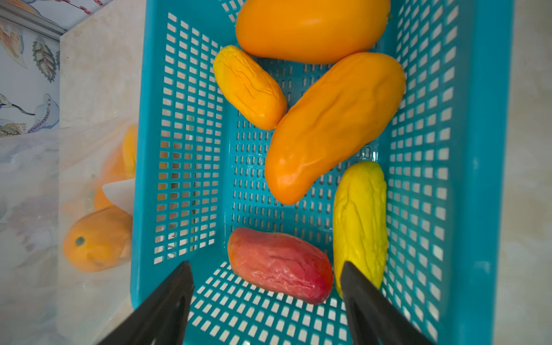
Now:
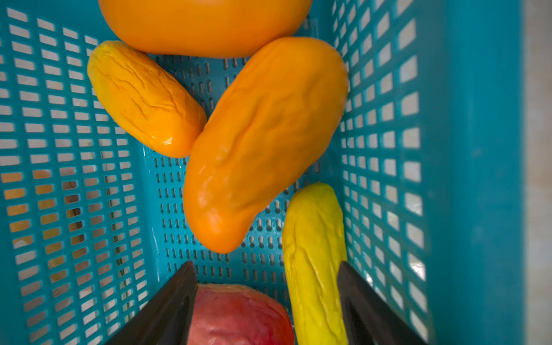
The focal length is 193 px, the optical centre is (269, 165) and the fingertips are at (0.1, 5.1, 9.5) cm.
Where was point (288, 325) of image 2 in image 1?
[329, 267]
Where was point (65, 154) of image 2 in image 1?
[190, 116]
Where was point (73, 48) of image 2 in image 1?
[204, 47]
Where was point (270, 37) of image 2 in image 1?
[352, 51]
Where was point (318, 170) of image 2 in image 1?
[368, 155]
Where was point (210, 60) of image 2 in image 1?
[296, 65]
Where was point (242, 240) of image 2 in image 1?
[301, 196]
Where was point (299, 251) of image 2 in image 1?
[350, 203]
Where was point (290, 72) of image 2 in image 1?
[366, 74]
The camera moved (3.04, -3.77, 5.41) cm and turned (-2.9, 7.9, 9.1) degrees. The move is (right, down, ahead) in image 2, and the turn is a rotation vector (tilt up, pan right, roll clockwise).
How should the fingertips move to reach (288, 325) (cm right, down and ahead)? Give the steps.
Match in image 1: (329, 267)
Lens distortion: small
With the camera's turn undone = (329, 267) rotated by (2.9, -7.9, -9.1) degrees = (313, 243)
Shift in y = 243 - 325 = -82 px
Pixels from centre = 243 - 165 = 78 px
Depth = (focal length · move down - pixels from centre · move ahead) / shift = (193 · (-3.77) - 78 · 5.41) / (-82) = (-727.61 - 421.98) / (-82) = -1149.59 / (-82) = 14.0 cm
Right of the camera ≈ 1.4 cm
Down from the camera ≈ 10.9 cm
Offset = (right, down, depth) - fingertips = (1.4, 10.9, 14.0) - (0.1, 5.1, 9.5) = (1.3, 5.8, 4.5) cm
Between the fingers? no
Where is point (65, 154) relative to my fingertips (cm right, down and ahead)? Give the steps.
Match in image 1: (190, 116)
Lens distortion: small
With the camera's turn undone = (190, 116) rotated by (2.9, -7.9, -9.1) degrees = (147, 118)
Shift in x = 147 - 65 = 82 px
Pixels from centre = 147 - 269 = -122 px
Depth = (focal length · move right - pixels from centre · move ahead) / shift = (193 · 3.04 - (-122) · 5.41) / 82 = (586.72 - (-660.02)) / 82 = 1246.74 / 82 = 15.2 cm
Right of the camera = (x - centre x) · depth / focal length = (65 - 269) · 15.2 / 193 = -16.1 cm
Down from the camera = (y - centre y) · depth / focal length = (154 - 165) · 15.2 / 193 = -0.9 cm
Offset = (right, down, depth) - fingertips = (-16.1, -0.9, 15.2) - (0.1, 5.1, 9.5) = (-16.2, -6.0, 5.7) cm
Between the fingers? no
